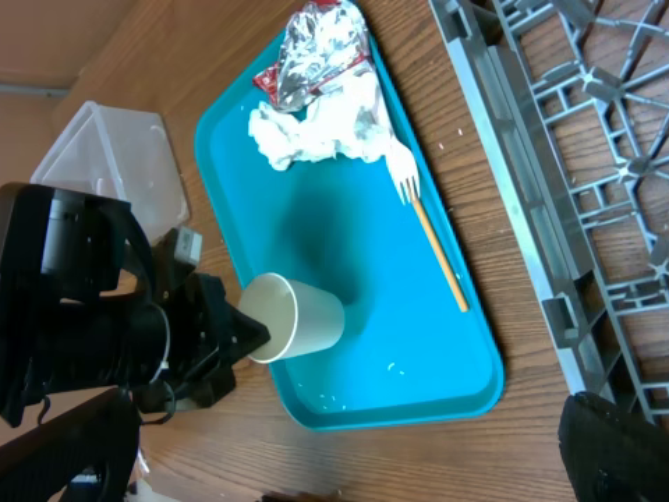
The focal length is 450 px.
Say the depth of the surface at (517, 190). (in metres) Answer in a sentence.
The z-distance from the camera to the surface at (517, 190) is 0.252m.
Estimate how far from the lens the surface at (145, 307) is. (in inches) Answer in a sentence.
The depth of the surface at (145, 307) is 12.5in.
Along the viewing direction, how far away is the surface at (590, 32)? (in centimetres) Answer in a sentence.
Relative to the camera, the surface at (590, 32) sits at a depth of 29.2cm.
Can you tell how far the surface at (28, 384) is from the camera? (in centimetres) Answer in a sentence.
The surface at (28, 384) is at a depth of 25.5cm.
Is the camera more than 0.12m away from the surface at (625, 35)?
yes
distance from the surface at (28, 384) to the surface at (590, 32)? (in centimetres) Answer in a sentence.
The straight-line distance between the surface at (28, 384) and the surface at (590, 32) is 40.7cm.
